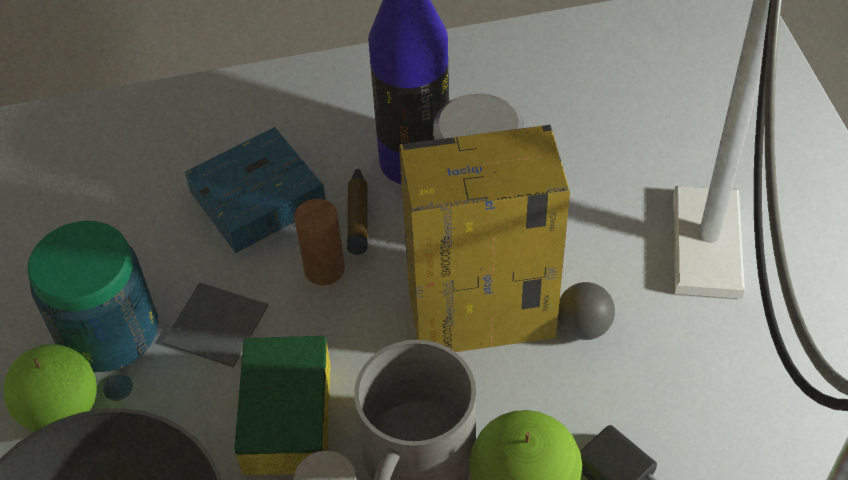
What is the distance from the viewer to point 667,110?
107.0cm

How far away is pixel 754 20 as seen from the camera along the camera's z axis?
0.786 m

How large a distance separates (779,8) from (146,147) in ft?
1.819

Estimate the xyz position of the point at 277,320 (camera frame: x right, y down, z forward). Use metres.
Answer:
(-0.112, 0.061, 0.950)

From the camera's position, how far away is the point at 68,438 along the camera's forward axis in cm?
84.1

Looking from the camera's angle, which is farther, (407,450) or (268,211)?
(268,211)

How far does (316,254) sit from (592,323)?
21.2 cm

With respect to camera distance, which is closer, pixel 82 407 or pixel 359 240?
pixel 82 407

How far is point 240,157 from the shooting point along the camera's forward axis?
1016mm

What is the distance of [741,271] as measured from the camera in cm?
94.6

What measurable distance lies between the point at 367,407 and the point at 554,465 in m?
0.140

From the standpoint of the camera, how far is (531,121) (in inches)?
42.03

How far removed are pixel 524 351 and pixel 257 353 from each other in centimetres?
19.7

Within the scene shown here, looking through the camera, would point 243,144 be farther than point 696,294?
Yes

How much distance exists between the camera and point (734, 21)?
1.135 m

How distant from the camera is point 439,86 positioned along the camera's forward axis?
950 millimetres

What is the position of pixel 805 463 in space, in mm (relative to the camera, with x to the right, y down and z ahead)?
(265, 155, 863)
